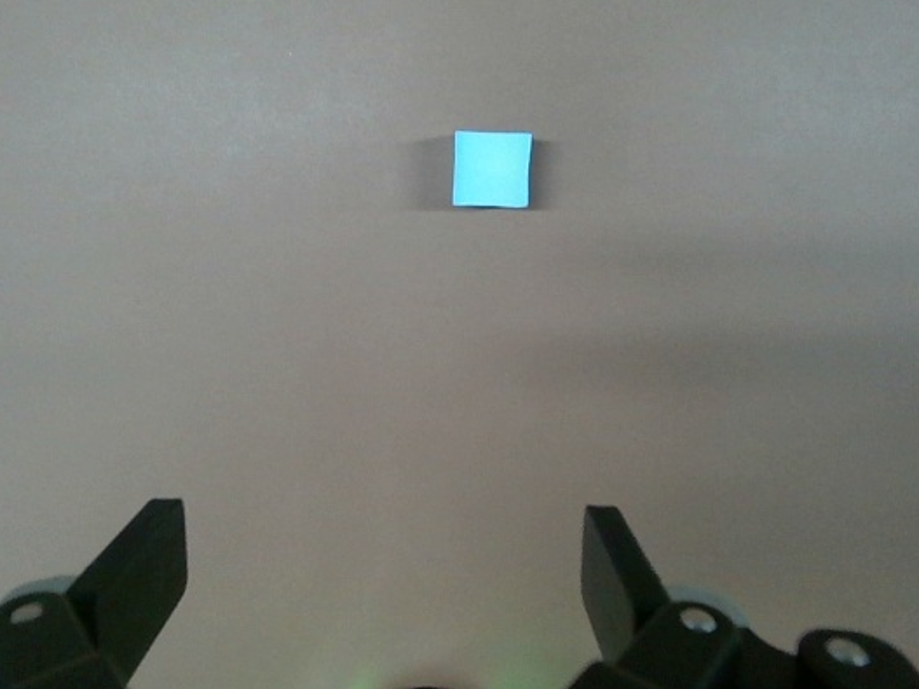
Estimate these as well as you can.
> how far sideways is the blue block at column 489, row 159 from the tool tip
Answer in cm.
5.9cm right, approximately.
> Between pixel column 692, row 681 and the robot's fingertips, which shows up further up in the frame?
The robot's fingertips are further up in the frame.
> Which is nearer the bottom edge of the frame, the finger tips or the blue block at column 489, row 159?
The finger tips are closer to the bottom edge than the blue block at column 489, row 159.
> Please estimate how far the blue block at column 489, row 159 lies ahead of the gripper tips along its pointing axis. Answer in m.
About 0.390m.
